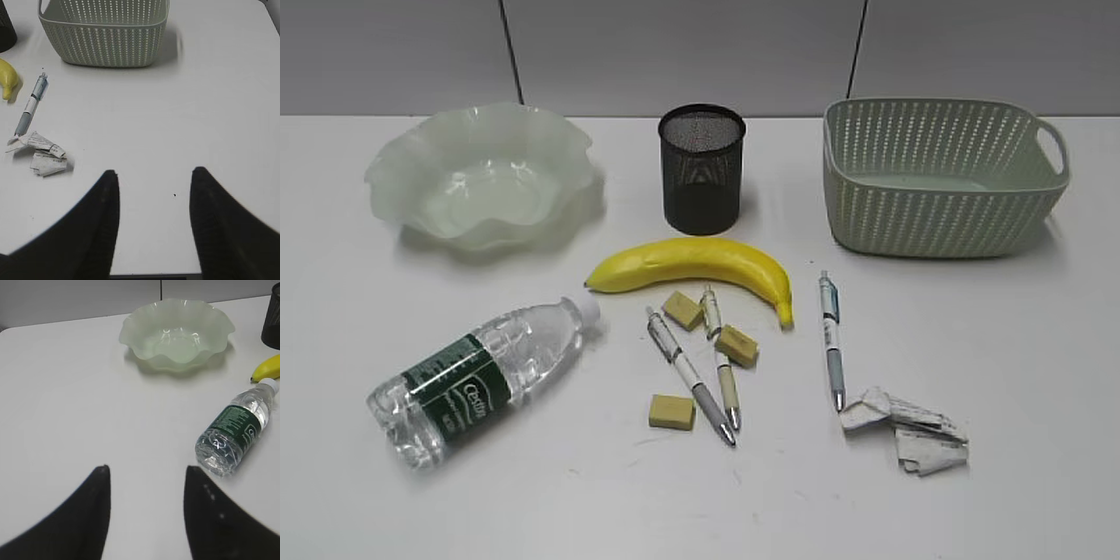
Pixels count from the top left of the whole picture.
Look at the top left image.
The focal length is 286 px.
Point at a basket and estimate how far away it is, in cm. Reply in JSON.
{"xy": [105, 30], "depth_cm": 43.1}
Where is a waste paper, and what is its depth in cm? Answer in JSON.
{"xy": [39, 154], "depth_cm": 37.2}
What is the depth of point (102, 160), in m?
0.39
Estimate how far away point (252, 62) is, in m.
0.52
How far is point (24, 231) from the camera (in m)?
0.33
